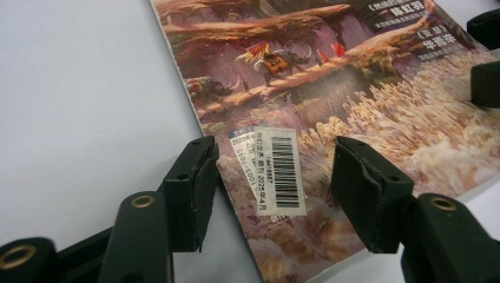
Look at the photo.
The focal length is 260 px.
* **est. length of the white barcode sticker at <280, 190>:** 0.03 meters
* **real distance the magazine at <304, 72> to the white barcode sticker at <280, 190>:** 0.07 meters
* **farther of the magazine and the white barcode sticker at <280, 190>:** the magazine
